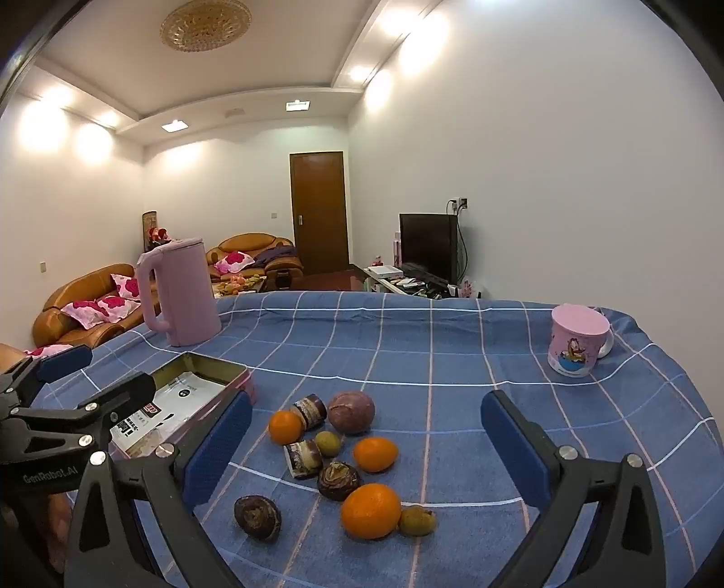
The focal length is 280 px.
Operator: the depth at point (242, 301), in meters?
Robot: 0.61
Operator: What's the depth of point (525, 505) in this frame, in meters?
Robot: 0.16
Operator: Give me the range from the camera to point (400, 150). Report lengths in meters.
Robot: 2.34
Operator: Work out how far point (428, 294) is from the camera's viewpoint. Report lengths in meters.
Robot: 1.73
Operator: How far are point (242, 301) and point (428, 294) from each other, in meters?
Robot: 1.32
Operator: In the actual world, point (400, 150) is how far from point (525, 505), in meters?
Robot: 2.78
